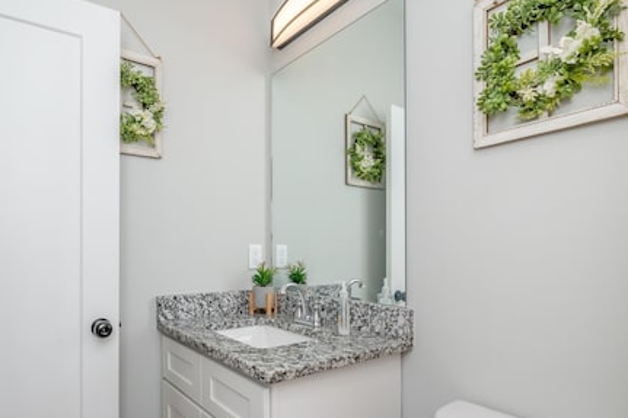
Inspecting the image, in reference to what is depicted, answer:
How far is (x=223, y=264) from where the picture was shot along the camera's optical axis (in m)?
1.79

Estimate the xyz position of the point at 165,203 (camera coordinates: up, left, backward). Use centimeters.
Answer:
(2, 63, -163)

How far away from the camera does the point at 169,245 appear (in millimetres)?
1631

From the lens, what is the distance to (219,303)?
5.69 feet

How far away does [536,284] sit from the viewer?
1085mm

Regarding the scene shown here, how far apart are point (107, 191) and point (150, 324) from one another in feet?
1.93

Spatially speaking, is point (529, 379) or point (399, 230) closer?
point (529, 379)

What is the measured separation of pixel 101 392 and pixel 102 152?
0.84m

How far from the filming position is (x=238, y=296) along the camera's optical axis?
1.80 m

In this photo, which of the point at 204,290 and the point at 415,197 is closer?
the point at 415,197

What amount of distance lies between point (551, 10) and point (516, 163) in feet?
1.20

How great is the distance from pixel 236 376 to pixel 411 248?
70cm

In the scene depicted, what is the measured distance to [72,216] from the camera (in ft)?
4.09

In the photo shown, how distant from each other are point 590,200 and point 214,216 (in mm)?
1322

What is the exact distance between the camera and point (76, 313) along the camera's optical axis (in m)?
1.23

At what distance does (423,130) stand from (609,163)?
51 cm

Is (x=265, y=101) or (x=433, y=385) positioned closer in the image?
(x=433, y=385)

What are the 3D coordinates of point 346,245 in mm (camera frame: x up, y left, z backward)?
(-152, -117, -1634)

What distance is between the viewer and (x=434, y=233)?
51.8 inches

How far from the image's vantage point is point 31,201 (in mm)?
1173

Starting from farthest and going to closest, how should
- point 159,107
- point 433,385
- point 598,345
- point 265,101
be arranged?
1. point 265,101
2. point 159,107
3. point 433,385
4. point 598,345

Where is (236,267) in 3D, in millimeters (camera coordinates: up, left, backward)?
(-277, 371, -1834)

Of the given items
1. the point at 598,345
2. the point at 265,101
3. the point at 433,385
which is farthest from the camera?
the point at 265,101
